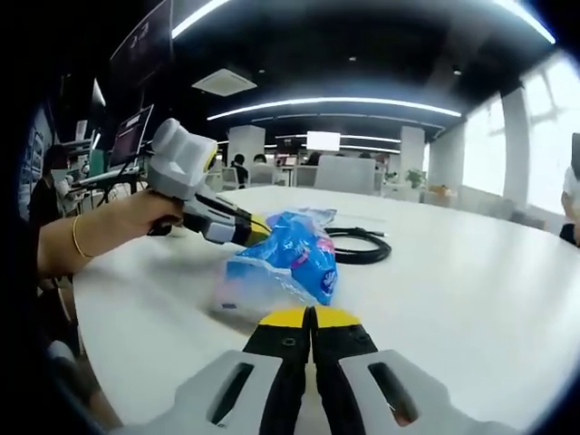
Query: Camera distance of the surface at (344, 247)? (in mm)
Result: about 307 millimeters
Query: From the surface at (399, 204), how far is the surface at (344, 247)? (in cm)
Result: about 66.4 centimeters
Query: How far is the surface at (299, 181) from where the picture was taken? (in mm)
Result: about 2655 millimeters
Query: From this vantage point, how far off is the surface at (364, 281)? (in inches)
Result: about 8.3 inches
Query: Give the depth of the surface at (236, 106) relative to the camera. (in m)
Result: about 3.970 meters
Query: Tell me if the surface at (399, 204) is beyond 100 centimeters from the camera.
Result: nope
